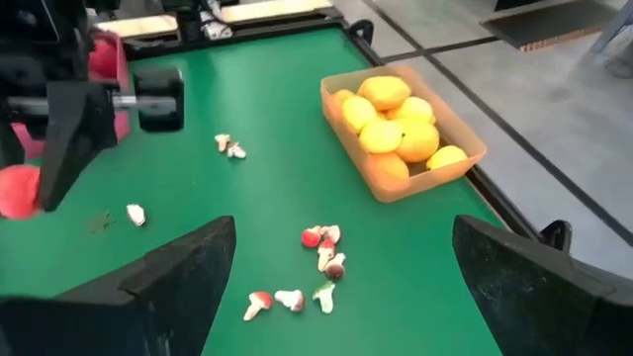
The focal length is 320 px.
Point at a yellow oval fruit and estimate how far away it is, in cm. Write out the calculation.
Position in the image: (381, 133)
Edges: (359, 136), (402, 136)
Span in pixels = 402 - 359 = 43 px
True span ≈ 6.3 cm
Distance from the camera = focal length × true span / span in pixels = 320 × 6.3 / 43 = 46.9 cm
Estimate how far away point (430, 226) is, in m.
0.48
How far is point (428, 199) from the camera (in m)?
0.51
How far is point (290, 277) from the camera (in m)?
0.42
